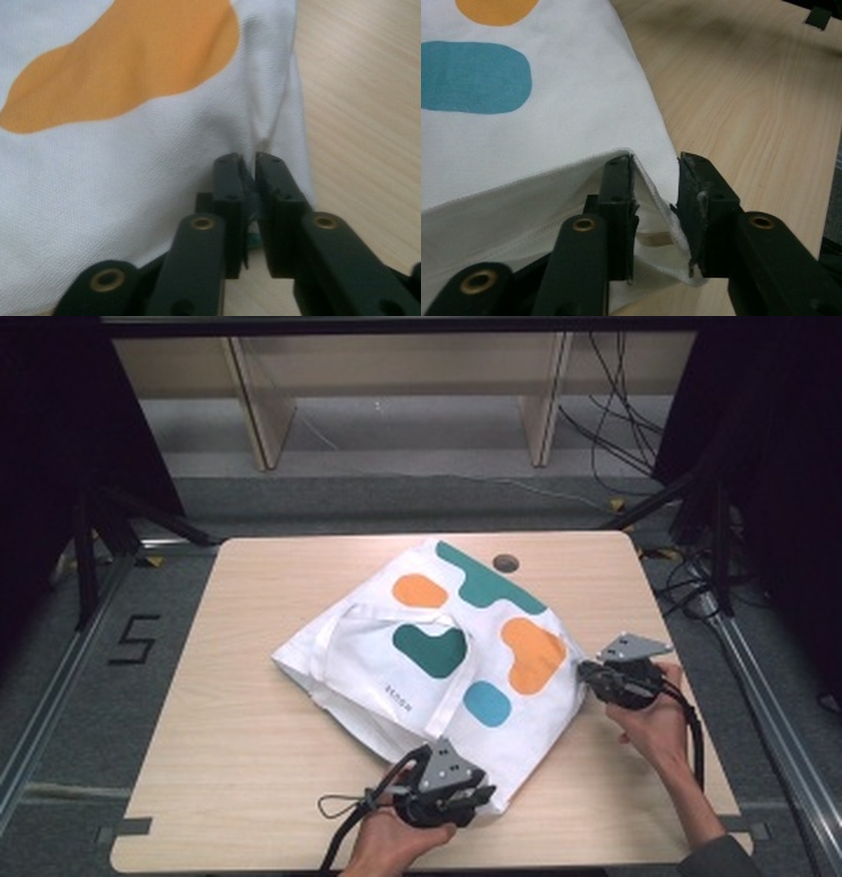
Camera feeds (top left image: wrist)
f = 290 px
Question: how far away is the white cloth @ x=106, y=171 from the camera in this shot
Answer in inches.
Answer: About 6.6 inches from the camera.

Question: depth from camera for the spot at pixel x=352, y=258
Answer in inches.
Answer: 2.5 inches, roughly.

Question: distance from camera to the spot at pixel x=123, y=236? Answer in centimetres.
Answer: About 15.5 centimetres.

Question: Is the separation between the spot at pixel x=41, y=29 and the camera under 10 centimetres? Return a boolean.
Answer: False

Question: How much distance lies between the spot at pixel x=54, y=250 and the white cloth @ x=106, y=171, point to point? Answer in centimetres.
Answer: 4.8 centimetres

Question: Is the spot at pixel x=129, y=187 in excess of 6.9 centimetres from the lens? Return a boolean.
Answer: True

